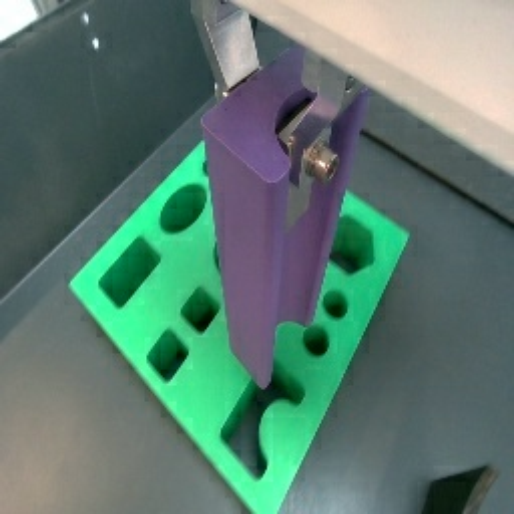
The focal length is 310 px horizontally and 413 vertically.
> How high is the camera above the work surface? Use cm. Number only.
29
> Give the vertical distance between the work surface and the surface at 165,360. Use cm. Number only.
2
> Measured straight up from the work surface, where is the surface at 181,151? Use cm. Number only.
0
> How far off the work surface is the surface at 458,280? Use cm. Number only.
0
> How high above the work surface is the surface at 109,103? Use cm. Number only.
7
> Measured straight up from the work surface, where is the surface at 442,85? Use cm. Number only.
26
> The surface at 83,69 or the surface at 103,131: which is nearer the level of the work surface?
surface at 103,131
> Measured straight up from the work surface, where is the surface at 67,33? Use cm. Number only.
13
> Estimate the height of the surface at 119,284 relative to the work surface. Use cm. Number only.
3
